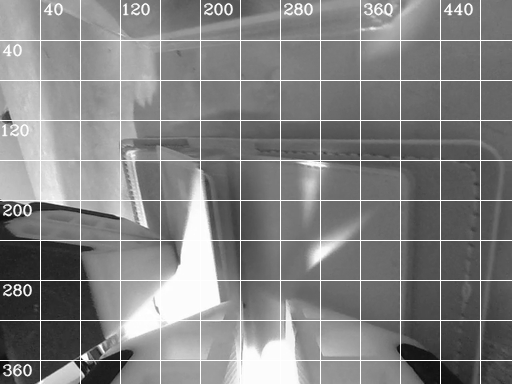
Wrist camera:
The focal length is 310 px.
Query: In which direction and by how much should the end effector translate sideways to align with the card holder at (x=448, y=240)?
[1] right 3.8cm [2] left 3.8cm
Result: [1] right 3.8cm
